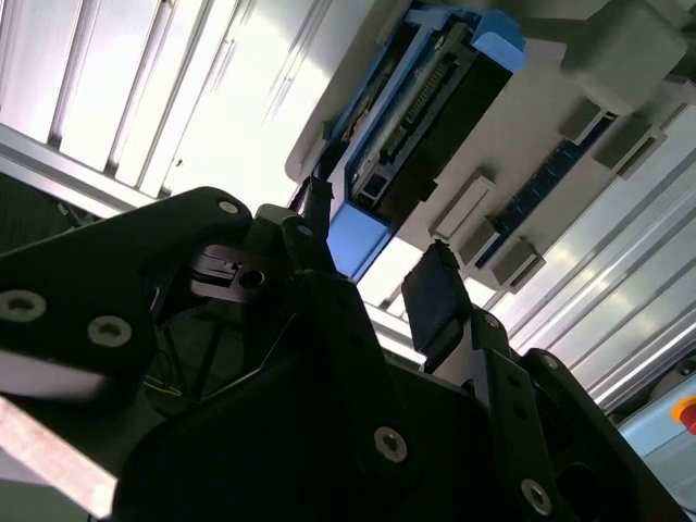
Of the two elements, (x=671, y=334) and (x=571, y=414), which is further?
(x=671, y=334)

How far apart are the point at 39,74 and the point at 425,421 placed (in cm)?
32.9

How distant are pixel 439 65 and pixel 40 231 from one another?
1.44 meters

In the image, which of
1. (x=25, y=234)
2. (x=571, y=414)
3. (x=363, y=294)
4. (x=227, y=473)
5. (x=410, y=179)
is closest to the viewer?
(x=227, y=473)

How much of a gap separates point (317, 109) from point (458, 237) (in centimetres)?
14.0

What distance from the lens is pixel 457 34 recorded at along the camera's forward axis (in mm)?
134

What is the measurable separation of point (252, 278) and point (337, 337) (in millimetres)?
34

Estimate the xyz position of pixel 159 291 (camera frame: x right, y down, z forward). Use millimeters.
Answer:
(-38, 7, 87)

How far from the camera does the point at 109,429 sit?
6.0cm

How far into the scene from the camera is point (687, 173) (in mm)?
320

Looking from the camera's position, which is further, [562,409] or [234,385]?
[562,409]

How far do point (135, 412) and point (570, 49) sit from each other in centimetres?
17.4

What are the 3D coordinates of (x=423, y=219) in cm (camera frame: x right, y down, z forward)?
(5.8, -3.0, 32.5)

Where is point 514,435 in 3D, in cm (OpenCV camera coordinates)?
(3.1, 3.2, 7.8)

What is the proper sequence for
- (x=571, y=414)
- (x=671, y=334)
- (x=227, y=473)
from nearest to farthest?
(x=227, y=473) < (x=571, y=414) < (x=671, y=334)

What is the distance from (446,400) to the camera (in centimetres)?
8.8

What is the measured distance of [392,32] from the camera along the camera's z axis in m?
0.25

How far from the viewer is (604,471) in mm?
90

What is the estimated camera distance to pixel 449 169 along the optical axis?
0.999 feet

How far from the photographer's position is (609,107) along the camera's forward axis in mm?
155

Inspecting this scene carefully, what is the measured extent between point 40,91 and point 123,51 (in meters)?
0.07

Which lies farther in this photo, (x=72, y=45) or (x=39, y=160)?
(x=39, y=160)

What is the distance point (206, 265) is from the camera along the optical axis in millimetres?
97
